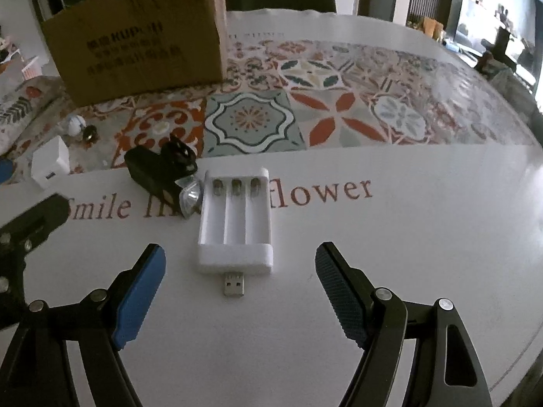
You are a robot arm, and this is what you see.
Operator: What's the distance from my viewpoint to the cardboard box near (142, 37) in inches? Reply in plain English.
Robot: It's roughly 8.6 inches from the lens.
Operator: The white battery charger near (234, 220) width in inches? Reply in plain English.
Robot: Around 1.8 inches, I'd say.
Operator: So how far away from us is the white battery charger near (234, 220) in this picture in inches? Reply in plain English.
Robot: The depth is 6.3 inches.
